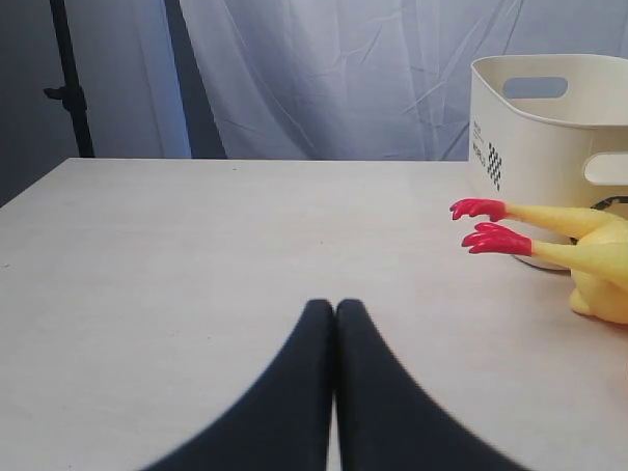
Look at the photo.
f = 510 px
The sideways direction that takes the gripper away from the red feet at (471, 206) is left.
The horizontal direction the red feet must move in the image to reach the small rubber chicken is right.
